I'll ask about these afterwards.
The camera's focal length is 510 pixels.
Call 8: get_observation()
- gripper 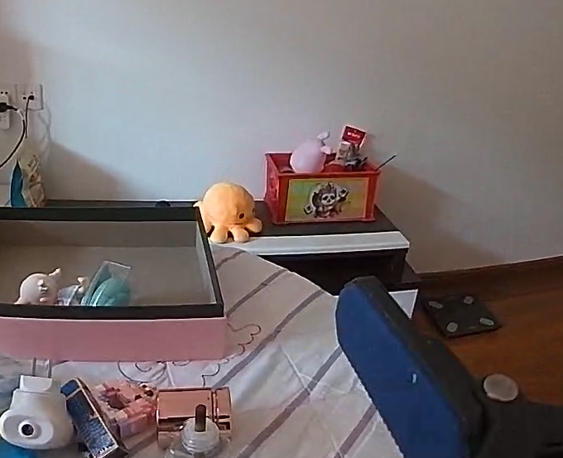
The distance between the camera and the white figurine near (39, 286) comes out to 0.5 metres.
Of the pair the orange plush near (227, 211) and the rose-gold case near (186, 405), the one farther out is the orange plush.
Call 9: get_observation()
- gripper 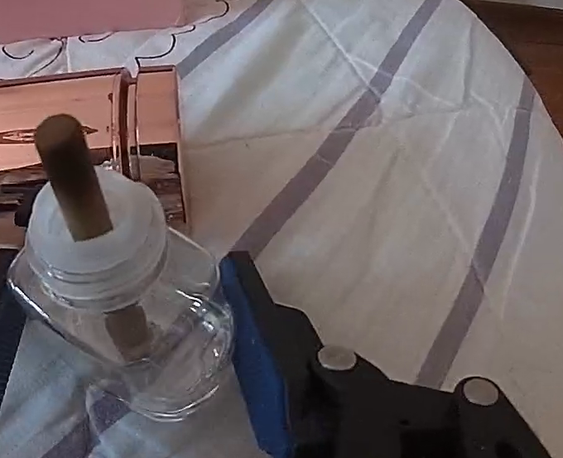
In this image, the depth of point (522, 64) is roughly 1.5 metres.
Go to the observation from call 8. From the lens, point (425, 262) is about 2.0 metres away.
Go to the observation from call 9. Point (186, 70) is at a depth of 0.2 metres.
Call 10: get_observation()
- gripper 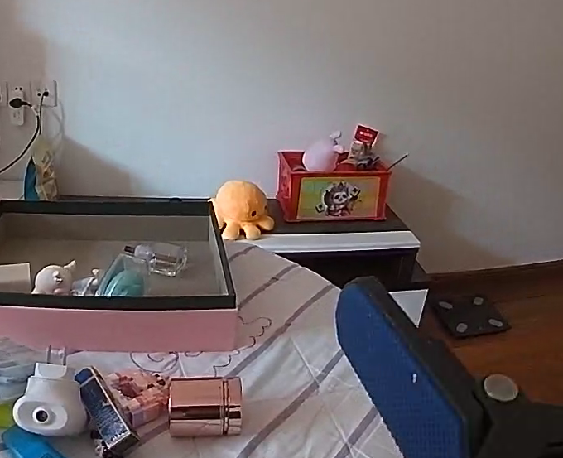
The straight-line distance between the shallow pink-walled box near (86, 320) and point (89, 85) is 1.3 metres.
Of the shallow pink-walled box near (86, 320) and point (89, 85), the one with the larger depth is point (89, 85).
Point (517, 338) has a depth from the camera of 1.7 metres.
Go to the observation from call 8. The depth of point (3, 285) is 0.5 metres.
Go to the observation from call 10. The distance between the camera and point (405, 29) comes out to 1.6 metres.
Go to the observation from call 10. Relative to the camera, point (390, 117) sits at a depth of 1.7 metres.
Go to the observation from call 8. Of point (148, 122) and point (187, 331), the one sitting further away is point (148, 122).
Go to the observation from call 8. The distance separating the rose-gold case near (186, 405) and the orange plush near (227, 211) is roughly 1.1 metres.
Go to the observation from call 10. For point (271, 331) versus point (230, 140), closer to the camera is point (271, 331).
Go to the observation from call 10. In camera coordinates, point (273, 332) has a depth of 0.5 metres.
